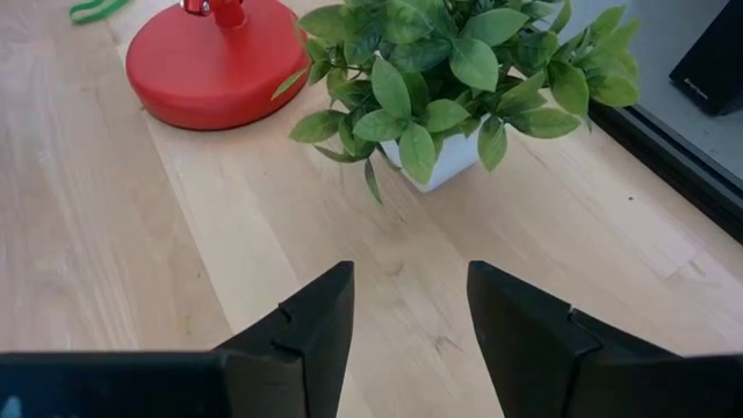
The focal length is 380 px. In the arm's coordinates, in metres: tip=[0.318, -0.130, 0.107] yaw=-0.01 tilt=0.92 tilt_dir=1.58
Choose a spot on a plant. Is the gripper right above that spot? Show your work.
Plant: at (416, 58)
Where the gripper would land: (397, 355)
Offset right in the image ≈ 0.006 m
Offset up in the image ≈ 0.087 m
Image right, in the arm's axes = (cos(yaw), sin(yaw)) = (cos(-0.01), sin(-0.01)) = (1.000, -0.010)
Image up, in the arm's axes = (-sin(yaw), cos(yaw)) = (0.010, 1.000)
Move = offset right × image right + offset up × image up = 0.006 × (1.000, -0.010) + 0.087 × (0.010, 1.000) = (0.007, 0.087) m
Target = tip + move = (0.318, -0.130) + (0.007, 0.087) = (0.325, -0.043) m
Length of the move = √(0.007² + 0.087²) = 0.087 m
Lined up (within 0.02 m)? 0.087 ≥ 0.02, so no
